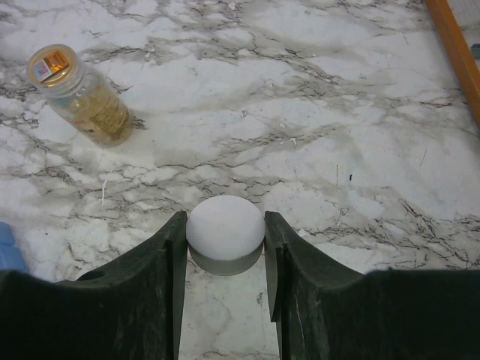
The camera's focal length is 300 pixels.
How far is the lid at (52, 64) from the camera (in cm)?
21.9
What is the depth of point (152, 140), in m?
0.300
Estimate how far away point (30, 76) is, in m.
0.218
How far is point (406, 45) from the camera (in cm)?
31.7
